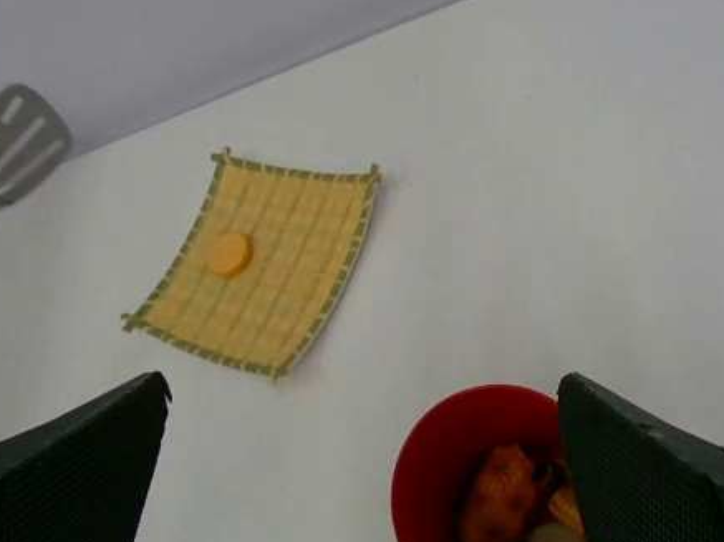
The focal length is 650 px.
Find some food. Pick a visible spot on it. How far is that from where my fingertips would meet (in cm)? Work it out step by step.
Where the fingertips would meet: pixel (356, 380), depth ≈ 14.9 cm
Food: pixel (502, 489), depth ≈ 39.2 cm
Ahead = object depth - fingertip depth = 39.2 - 14.9 = 24.3 cm
Right of the fingertips ≈ 8.2 cm
Down from the fingertips ≈ 9.9 cm
Total distance = sqrt(ahead^2 + right^2 + down^2) = sqrt(24.3^2 + 8.2^2 + 9.9^2) = 27.5 cm
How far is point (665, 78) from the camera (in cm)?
54.2
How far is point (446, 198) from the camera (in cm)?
58.2
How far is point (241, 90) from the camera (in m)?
0.782
